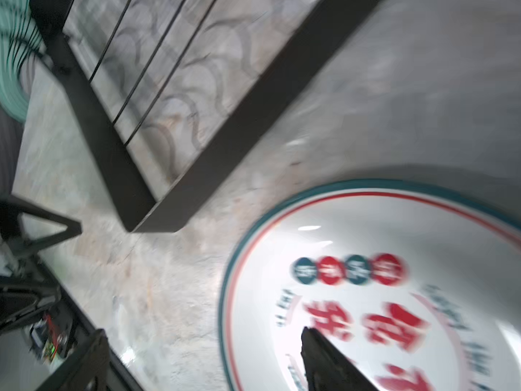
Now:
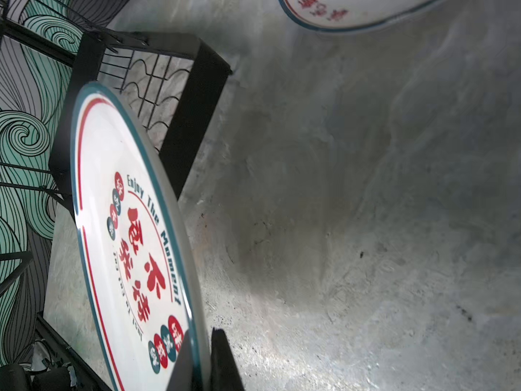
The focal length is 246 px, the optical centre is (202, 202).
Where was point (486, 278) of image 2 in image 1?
out of view
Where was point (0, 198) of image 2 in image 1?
out of view
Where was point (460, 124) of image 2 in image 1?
out of view
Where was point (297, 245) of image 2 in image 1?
[492, 271]
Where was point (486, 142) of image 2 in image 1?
out of view
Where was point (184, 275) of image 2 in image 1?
moved
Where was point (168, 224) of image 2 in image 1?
moved
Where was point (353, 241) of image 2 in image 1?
out of view
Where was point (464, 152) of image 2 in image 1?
out of view
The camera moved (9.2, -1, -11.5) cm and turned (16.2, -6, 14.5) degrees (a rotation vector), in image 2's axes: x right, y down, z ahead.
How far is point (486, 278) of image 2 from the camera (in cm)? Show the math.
Same point in image 1: out of view, so can't triangulate
Depth by eye ≈ 14.2 cm
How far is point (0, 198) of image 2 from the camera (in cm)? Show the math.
Same point in image 1: out of view, so can't triangulate
Depth by eye ≈ 66.1 cm
